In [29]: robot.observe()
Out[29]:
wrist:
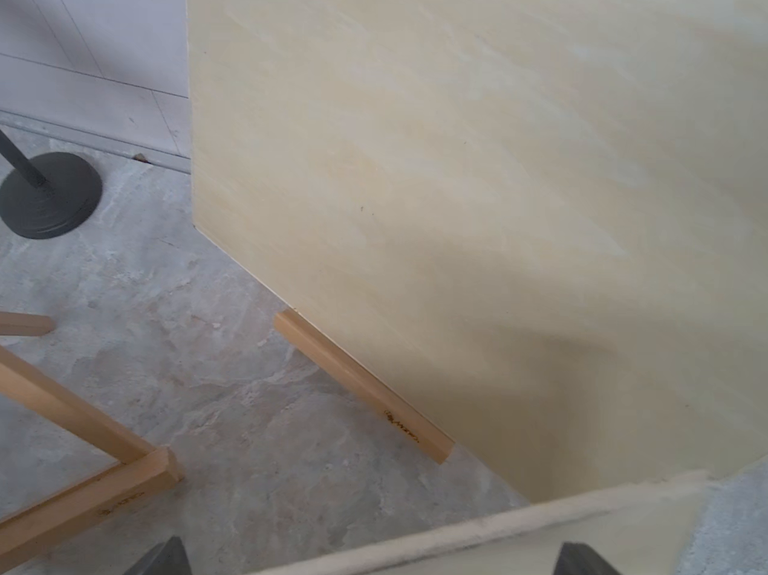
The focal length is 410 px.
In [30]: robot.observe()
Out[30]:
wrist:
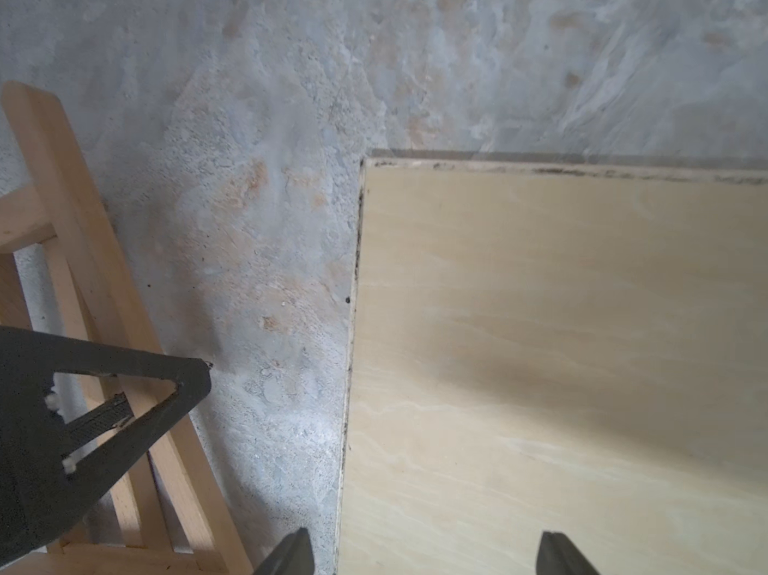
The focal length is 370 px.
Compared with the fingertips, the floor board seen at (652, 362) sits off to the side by 79mm to the right.
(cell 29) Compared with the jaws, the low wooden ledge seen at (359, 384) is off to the left.
